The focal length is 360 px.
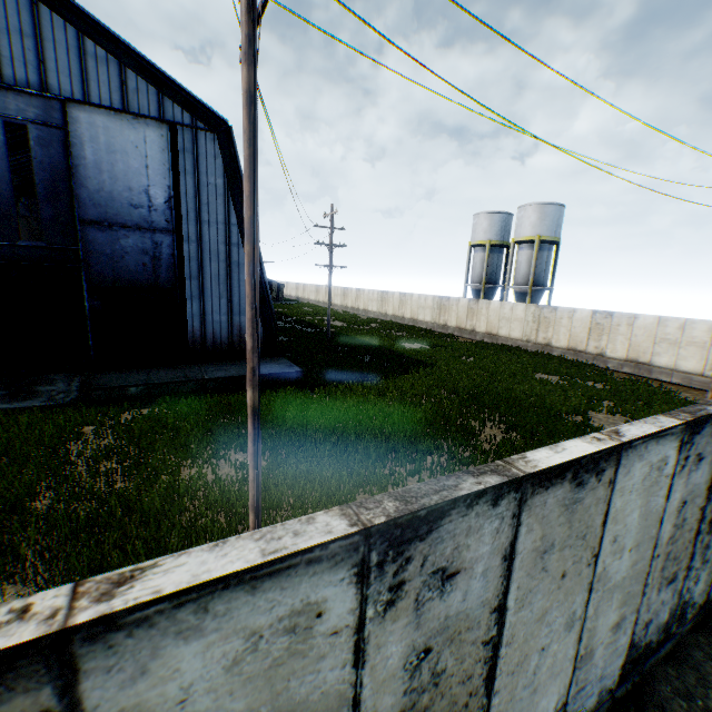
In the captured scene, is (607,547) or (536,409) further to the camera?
(536,409)

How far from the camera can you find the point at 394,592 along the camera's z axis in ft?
6.59

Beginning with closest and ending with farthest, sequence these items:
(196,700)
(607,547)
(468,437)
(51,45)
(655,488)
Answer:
(196,700)
(607,547)
(655,488)
(468,437)
(51,45)

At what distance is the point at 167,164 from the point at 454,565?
1876 cm

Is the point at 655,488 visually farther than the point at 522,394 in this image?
No

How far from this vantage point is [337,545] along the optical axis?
174 centimetres

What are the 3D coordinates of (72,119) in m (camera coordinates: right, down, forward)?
(-11.03, -9.21, 13.87)

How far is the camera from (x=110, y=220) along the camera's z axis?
15.1 metres

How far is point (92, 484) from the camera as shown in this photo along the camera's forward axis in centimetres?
779

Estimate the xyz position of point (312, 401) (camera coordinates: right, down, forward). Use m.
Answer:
(-1.72, 1.76, 13.91)

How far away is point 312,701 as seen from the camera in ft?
6.16

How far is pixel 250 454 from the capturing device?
6.13 meters

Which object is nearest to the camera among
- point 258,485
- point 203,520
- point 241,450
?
point 258,485

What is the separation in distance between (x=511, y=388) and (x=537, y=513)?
1504cm

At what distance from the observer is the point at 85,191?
14.5 metres

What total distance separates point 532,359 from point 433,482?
79.2 ft

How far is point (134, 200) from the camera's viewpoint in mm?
15297

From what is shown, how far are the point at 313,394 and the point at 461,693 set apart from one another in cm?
1338

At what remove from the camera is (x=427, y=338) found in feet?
102

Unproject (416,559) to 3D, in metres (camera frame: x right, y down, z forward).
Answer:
(0.35, 1.16, 2.04)

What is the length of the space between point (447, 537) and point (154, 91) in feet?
64.8

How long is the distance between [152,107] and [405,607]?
19643 millimetres

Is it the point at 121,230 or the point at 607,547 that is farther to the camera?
the point at 121,230
